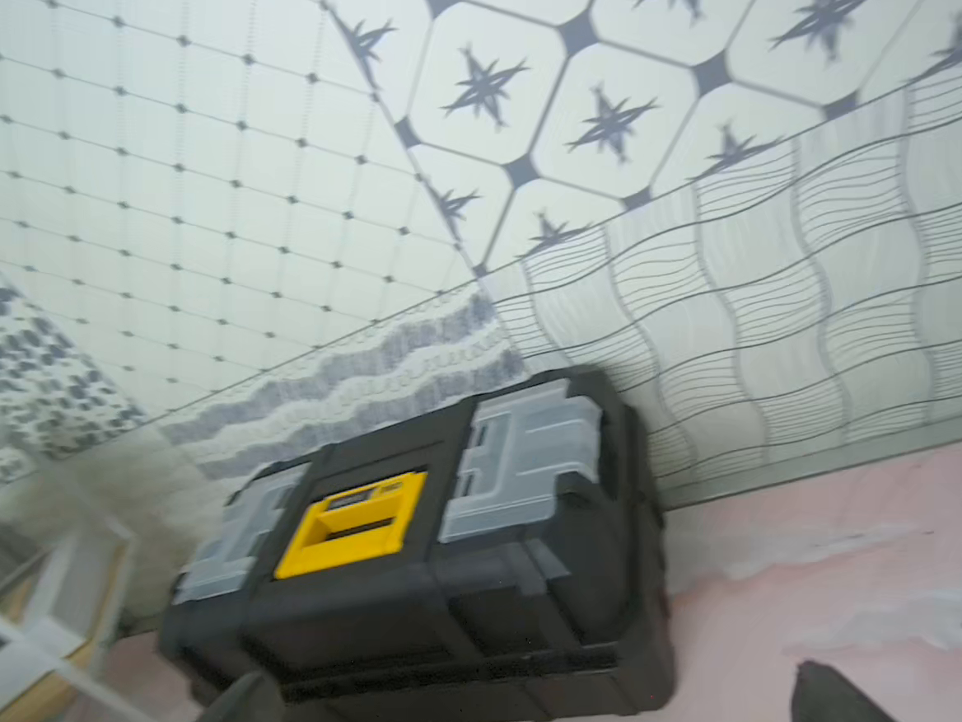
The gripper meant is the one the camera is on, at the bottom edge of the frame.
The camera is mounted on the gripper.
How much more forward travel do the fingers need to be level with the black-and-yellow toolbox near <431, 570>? About 20.2 cm along the axis.
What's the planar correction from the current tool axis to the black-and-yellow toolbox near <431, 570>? In the end effector's frame, pointing the fingers straight at the black-and-yellow toolbox near <431, 570> calls for a shift of 6.5 cm left and 16.6 cm down.
